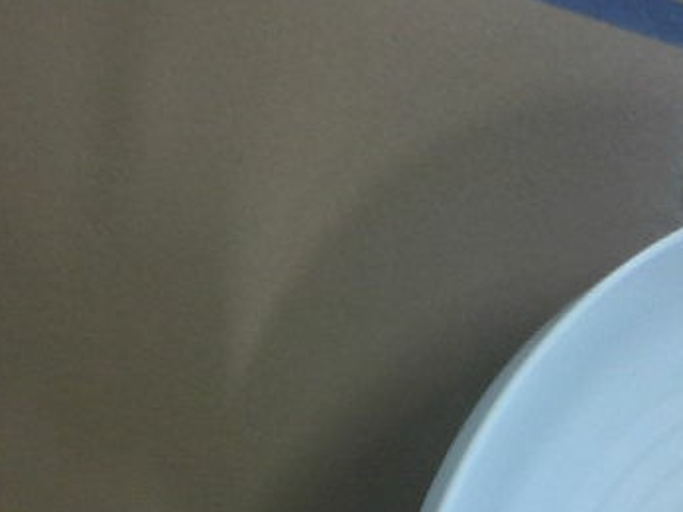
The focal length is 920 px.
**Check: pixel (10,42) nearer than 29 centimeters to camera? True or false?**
True.

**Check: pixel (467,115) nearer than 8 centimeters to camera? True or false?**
False.

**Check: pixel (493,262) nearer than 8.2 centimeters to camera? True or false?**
False.

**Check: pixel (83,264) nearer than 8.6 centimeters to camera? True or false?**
False.

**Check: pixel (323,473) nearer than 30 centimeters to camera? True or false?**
True.

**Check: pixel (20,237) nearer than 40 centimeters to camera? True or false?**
True.

